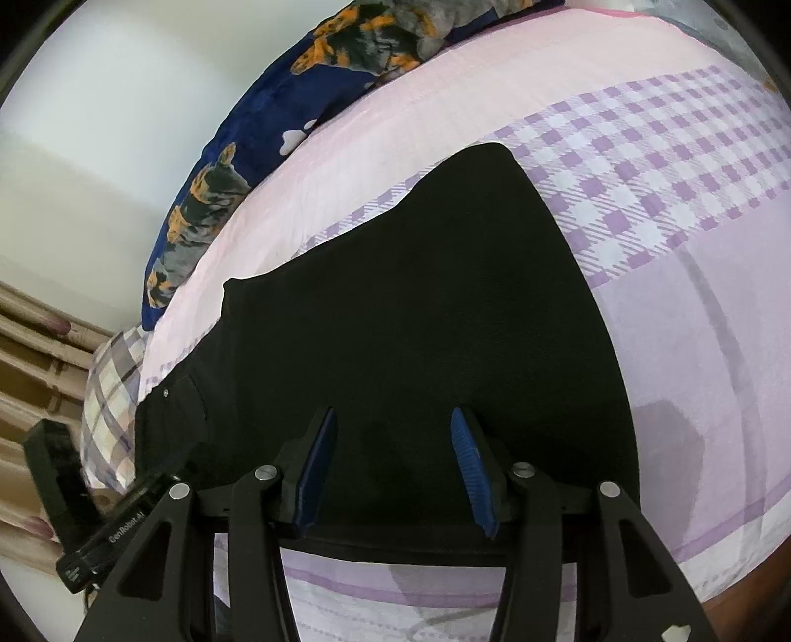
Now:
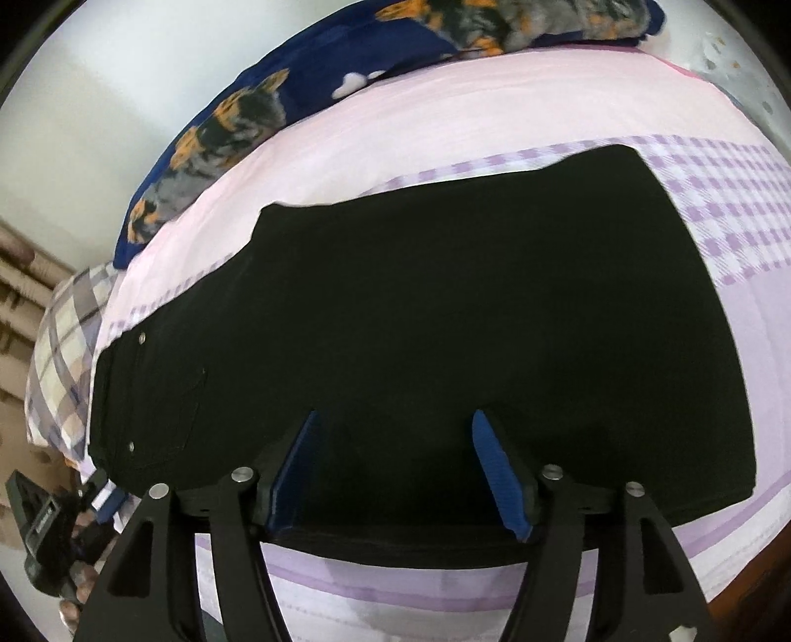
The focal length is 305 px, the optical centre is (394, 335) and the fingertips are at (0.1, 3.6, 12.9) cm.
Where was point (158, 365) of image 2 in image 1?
[181, 412]
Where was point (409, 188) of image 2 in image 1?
[319, 246]
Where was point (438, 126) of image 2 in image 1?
[350, 171]
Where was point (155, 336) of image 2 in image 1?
[175, 390]
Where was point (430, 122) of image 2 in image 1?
[346, 167]
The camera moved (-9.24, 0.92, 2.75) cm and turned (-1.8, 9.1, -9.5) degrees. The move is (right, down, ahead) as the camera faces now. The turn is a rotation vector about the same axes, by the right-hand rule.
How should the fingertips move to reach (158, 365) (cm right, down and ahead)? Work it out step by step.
In image 1: (181, 412)
Lens distortion: too large to triangulate
Depth by eye ~ 21.9 cm
Right of the camera ~ -21.7 cm
Down from the camera ~ 2.8 cm
Offset = (right, down, depth) - fingertips = (-21.7, 2.8, 21.9) - (0.1, 3.6, 12.9) = (-21.8, -0.8, 9.0) cm
Between the fingers? no
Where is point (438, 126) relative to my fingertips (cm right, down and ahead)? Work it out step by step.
In image 1: (350, 171)
Lens distortion: too large to triangulate
Depth by eye ~ 21.9 cm
Right of the camera ~ 3.9 cm
Down from the camera ~ -18.3 cm
Offset = (right, down, depth) - fingertips = (3.9, -18.3, 21.9) - (0.1, 3.6, 12.9) = (3.8, -21.9, 9.0) cm
Between the fingers? no
